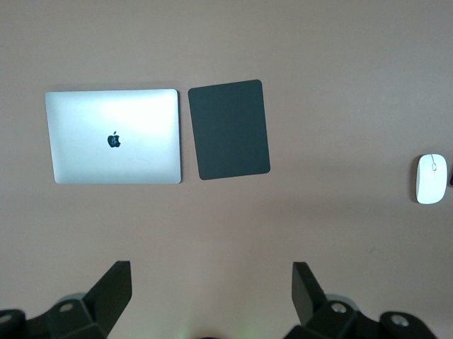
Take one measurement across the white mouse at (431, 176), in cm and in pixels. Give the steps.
Real size ≈ 11.0 cm
Edges: (431, 154), (431, 203)
Size in pixels = 203 - 154 = 49 px
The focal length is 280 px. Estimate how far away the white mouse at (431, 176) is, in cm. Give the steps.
Distance = focal length · real size / size in pixels = 280 · 11.0 / 49 = 62.9 cm
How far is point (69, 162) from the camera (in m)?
0.64
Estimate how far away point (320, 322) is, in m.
0.10
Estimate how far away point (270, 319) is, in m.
0.69
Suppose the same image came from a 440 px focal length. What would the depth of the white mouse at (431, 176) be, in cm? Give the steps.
Distance = focal length · real size / size in pixels = 440 · 11.0 / 49 = 98.8 cm
